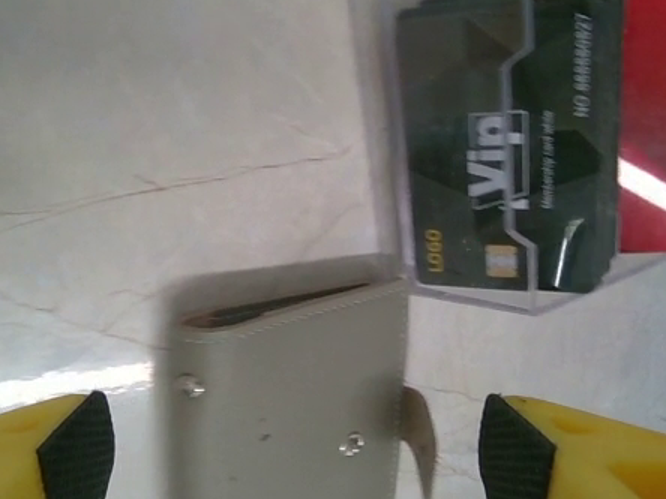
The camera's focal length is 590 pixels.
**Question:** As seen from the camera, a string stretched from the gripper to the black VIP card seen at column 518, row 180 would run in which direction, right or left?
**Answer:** Right

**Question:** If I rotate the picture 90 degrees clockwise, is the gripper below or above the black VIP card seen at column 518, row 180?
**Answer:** Above

